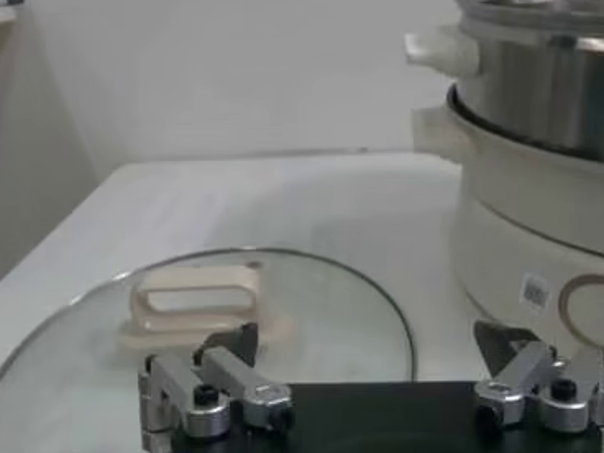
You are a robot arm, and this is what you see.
Measure the white handle at x=209, y=319 for me, longest side. Roughly is fine.
I'd say 85 millimetres.
How wide does the white handle at x=209, y=319 measure? Roughly is fine.
42 millimetres
